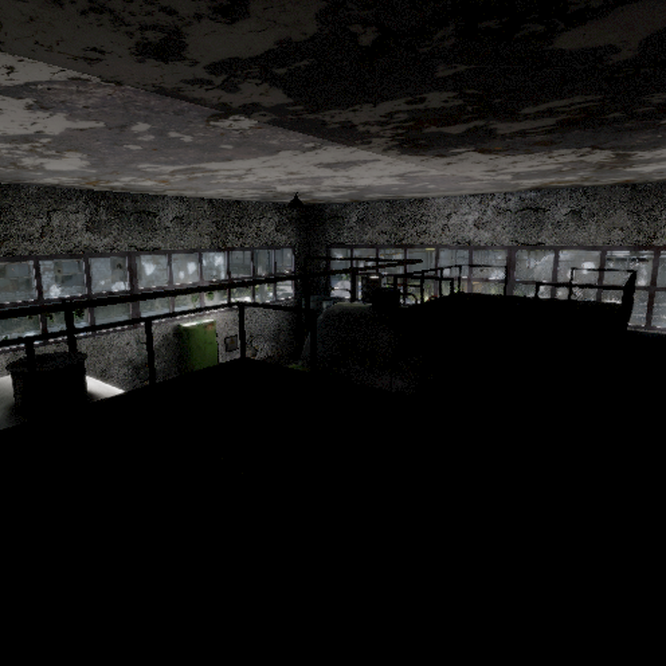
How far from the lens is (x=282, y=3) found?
2471mm

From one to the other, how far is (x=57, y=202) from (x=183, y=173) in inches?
185

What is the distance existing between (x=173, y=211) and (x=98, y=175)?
5061 mm

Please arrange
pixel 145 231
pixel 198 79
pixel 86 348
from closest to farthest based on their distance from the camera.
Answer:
1. pixel 198 79
2. pixel 86 348
3. pixel 145 231

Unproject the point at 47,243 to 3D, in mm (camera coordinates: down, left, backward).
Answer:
(-2449, 7779, -11157)

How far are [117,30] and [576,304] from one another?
9717 millimetres

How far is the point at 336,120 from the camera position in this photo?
201 inches

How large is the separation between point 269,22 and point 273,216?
621 inches

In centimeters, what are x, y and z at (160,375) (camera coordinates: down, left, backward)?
(142, 599, -1462)

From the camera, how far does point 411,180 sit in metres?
11.2

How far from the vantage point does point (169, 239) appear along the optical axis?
46.5 ft

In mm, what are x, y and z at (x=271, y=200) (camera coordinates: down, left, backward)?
(-5301, 2468, -16725)

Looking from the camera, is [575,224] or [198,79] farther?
[575,224]

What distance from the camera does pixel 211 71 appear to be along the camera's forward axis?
3481 millimetres

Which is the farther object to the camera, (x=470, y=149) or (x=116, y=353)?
(x=116, y=353)

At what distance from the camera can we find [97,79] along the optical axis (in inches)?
141

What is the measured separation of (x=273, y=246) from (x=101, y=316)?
18990mm

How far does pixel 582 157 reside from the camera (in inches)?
323

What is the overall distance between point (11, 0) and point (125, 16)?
0.62 meters

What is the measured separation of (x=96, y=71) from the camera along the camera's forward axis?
340 cm

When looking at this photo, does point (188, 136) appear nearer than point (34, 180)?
Yes

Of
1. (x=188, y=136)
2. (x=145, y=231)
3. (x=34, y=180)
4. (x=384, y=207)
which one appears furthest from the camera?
(x=384, y=207)

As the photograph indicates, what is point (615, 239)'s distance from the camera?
1348cm
